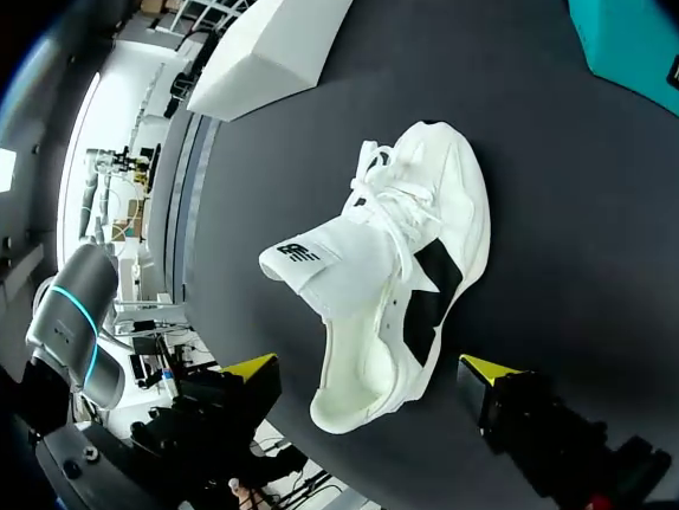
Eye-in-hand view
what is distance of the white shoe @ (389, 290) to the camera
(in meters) Around 0.154 meters.
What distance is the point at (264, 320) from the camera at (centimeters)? I'd say 43.3 centimeters.
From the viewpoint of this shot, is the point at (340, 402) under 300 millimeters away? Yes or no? yes
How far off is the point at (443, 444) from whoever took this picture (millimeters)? That's 214 millimeters.
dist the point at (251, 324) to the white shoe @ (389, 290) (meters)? About 0.395 meters, straight-line.
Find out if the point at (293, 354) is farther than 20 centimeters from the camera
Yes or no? yes
